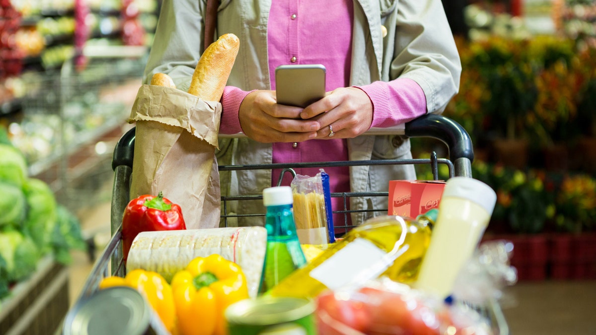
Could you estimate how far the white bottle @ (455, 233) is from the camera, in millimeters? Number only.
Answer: 977
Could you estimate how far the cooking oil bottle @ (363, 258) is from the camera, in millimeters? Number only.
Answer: 1006
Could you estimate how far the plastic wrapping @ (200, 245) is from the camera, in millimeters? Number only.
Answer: 1097
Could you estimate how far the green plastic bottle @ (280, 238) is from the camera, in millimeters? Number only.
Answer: 1087
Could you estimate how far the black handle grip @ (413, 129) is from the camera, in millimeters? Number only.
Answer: 1428
